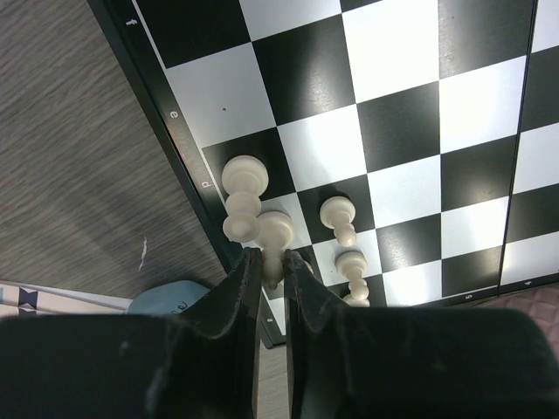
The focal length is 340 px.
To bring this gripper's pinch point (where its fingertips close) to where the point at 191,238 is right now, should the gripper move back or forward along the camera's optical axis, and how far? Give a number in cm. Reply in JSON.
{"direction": "forward", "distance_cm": 3.5}

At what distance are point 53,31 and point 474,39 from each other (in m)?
0.15

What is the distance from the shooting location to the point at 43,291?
0.20 meters

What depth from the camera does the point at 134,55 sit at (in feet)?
0.39

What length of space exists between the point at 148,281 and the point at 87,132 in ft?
0.30

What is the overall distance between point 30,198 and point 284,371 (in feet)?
0.67

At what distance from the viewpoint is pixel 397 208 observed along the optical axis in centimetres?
15.9

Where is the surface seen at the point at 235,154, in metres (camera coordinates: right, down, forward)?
(-0.018, -0.023, 0.140)

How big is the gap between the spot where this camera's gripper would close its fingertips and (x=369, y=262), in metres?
0.06

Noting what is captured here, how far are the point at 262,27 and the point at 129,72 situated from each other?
0.05m

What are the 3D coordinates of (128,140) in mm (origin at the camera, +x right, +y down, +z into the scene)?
(-67, -31, 151)

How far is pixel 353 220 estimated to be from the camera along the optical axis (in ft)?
0.53

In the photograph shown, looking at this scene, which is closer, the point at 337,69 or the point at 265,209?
the point at 337,69

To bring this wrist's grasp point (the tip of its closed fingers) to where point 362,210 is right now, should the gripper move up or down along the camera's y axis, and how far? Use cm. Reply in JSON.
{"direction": "up", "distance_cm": 1.8}

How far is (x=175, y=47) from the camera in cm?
11.6

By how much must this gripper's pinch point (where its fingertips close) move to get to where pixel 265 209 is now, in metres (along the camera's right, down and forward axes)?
(-0.003, -0.019, 0.006)

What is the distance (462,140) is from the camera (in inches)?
5.56

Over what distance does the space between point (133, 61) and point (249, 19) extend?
0.04m

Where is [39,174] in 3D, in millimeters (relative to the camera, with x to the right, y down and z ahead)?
(-112, -17, 158)

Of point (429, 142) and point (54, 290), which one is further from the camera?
point (54, 290)

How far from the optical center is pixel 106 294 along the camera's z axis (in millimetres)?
204

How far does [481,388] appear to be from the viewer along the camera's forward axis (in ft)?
0.10

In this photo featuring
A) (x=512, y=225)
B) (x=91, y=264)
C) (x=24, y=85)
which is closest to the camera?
(x=24, y=85)

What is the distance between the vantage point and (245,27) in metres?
0.11

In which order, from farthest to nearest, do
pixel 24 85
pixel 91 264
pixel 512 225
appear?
pixel 91 264, pixel 512 225, pixel 24 85

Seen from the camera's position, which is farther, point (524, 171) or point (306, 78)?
point (524, 171)

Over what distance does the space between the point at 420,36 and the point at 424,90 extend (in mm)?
19
